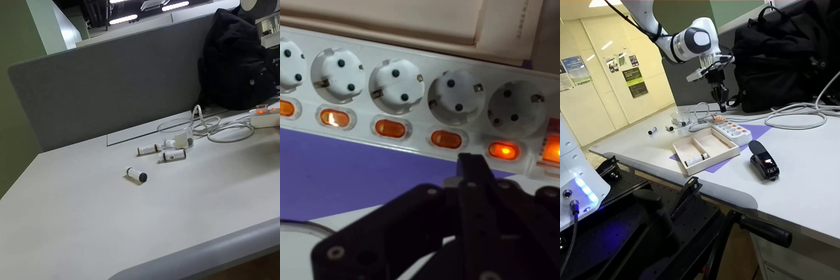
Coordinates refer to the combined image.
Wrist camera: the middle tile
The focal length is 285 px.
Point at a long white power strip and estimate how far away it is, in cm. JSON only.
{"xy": [403, 50], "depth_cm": 19.9}
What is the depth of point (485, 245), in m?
0.082
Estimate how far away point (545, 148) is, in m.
0.210
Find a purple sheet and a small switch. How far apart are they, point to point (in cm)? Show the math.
Purple sheet: at (333, 170), depth ≈ 26.9 cm
Small switch: at (502, 150), depth ≈ 21.2 cm
Offset in the image plane ≈ 14.5 cm
Depth offset = 26.9 − 21.2 = 5.7 cm
Straight-line distance = √(offset in the image plane² + depth offset²) = √(14.5² + 5.7²) = 15.6 cm
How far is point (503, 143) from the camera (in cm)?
21.2
